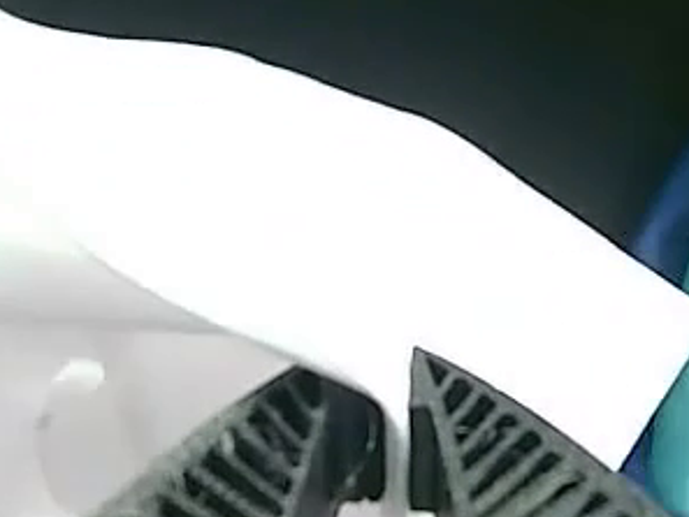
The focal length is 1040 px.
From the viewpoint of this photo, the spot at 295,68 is 0.389 m away.
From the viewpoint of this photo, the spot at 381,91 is 0.388 m away.
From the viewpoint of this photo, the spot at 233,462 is 0.111 m away.
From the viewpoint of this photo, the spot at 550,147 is 0.389 m away.
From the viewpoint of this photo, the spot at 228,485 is 0.108 m away.
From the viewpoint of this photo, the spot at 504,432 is 0.112 m away.
